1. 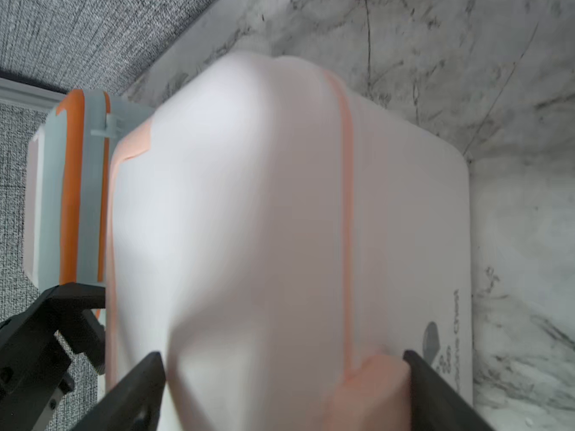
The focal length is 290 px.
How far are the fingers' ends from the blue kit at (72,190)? The gap from the gripper tips to the blue kit at (72,190) is around 0.265 metres.
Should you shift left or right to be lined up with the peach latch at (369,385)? To reach the peach latch at (369,385), the hand has to go right.
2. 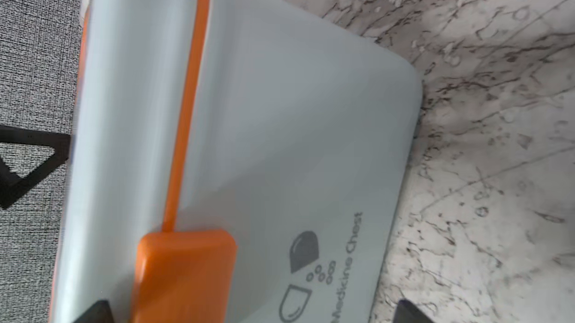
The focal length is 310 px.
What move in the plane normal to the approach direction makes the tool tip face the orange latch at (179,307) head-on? Lining up the fingers on the orange latch at (179,307) means moving them 0.024 metres left and 0.002 metres up.
